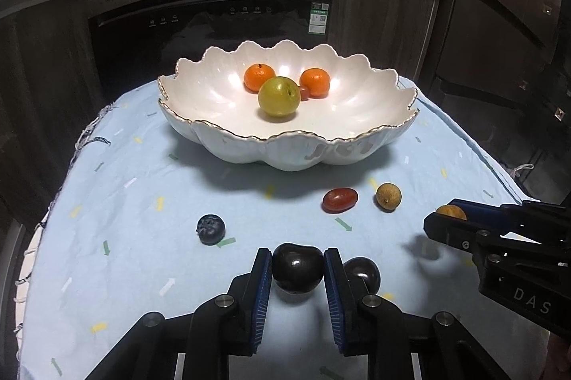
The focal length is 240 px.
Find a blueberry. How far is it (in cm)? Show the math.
Location: (210, 228)
Edge pixels: (211, 214), (211, 245)
Apparent span = 245 - 214 = 31 px
Physical span ≈ 2.2 cm
Distance = focal length × physical span / apparent span = 240 × 2.2 / 31 = 17.0 cm
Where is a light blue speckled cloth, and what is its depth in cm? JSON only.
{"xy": [120, 234], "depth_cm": 15.7}
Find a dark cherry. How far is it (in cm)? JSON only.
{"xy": [360, 266], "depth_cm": 13.7}
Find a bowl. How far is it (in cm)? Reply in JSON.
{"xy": [206, 103], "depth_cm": 27.4}
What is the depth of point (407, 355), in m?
0.049
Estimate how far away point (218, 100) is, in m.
0.290
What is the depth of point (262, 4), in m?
0.419
